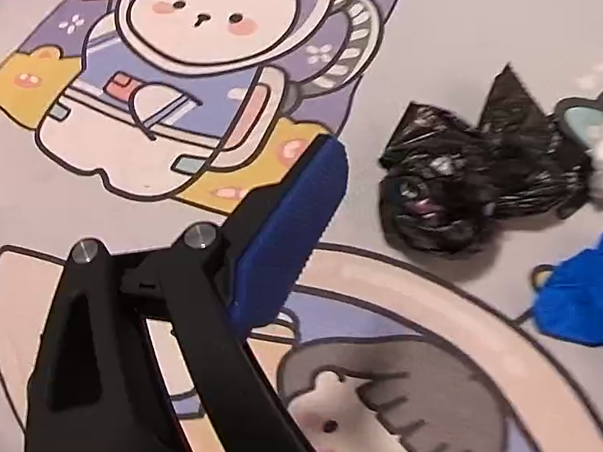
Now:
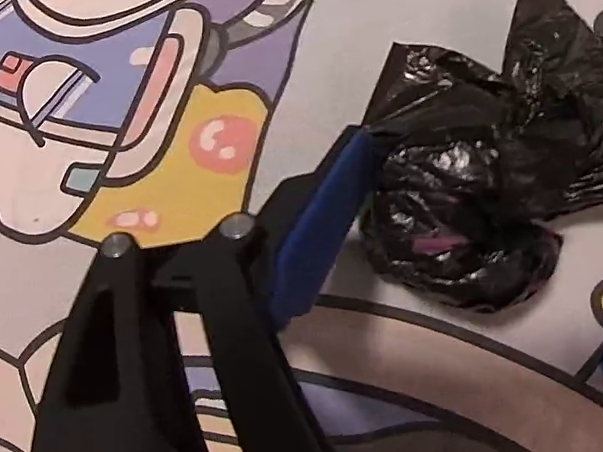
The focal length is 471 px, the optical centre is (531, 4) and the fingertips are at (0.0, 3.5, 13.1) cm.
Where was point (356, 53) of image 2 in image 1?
[388, 109]
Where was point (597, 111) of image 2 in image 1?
[539, 160]
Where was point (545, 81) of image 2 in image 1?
[505, 137]
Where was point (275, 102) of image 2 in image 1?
[337, 134]
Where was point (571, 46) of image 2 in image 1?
[526, 118]
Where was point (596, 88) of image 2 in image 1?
[541, 147]
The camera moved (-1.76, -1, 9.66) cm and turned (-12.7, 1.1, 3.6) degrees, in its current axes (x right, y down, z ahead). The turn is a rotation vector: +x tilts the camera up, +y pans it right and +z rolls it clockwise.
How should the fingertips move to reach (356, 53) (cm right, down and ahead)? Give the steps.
In image 1: (388, 109)
Lens distortion: too large to triangulate
Depth ≈ 17.1 cm
Right of the camera ≈ -6.7 cm
Down from the camera ≈ 1.8 cm
From the fingertips = (right, down, depth) − fingertips = (-6.7, 1.8, 17.1) − (0.0, 3.5, 13.1) = (-6.7, -1.7, 4.0) cm
Between the fingers? no
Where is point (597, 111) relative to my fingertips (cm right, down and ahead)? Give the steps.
In image 1: (539, 160)
Lens distortion: small
Without the rotation = (539, 160) rotated by (12.7, -1.1, -3.6) degrees = (536, 50)
Parallax in x = 536 − 597 = -61 px
Pixels from centre = 536 − 531 = 5 px
Depth = (focal length × move right − pixels from centre × move ahead) / parallax = (471 × (-1.76) − 5 × 9.66) / (-61) = (-828.96 − 48.3) / (-61) = -877.26 / (-61) = 14.4 cm
Right of the camera = (x − centre x) × depth / focal length = (597 − 531) × 14.4 / 471 = 2.0 cm
Down from the camera = (y − centre y) × depth / focal length = (111 − 4) × 14.4 / 471 = 3.3 cm
From the fingertips = (right, down, depth) − fingertips = (2.0, 3.3, 14.4) − (0.0, 3.5, 13.1) = (2.0, -0.2, 1.3) cm
Between the fingers? maybe
